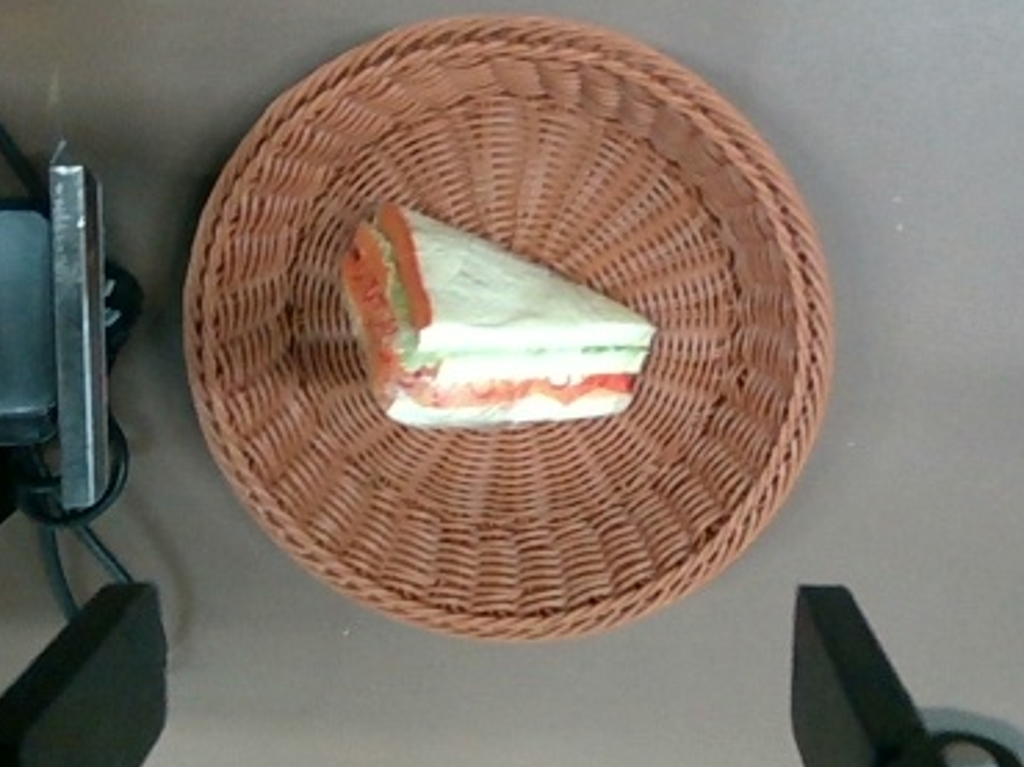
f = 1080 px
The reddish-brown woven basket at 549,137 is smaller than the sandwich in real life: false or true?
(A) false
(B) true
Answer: (A) false
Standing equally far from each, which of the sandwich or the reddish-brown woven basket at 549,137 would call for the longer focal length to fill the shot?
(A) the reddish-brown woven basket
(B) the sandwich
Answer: (B) the sandwich
